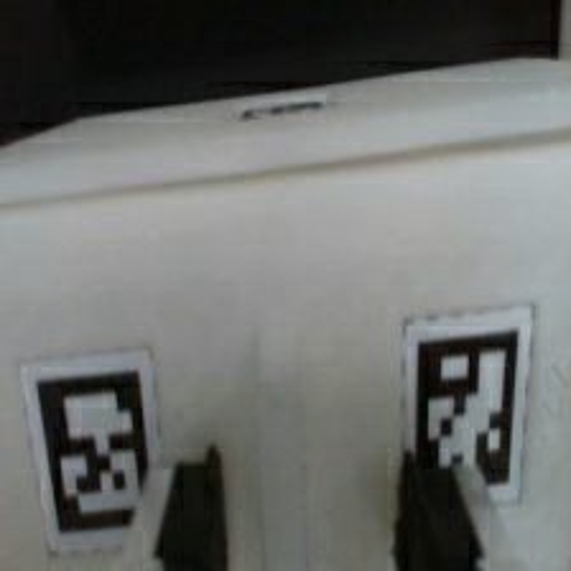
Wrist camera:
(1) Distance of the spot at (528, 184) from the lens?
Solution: 7.4 cm
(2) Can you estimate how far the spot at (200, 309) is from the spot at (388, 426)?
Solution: 4.0 cm
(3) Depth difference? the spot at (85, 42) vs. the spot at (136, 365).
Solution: 4.4 cm
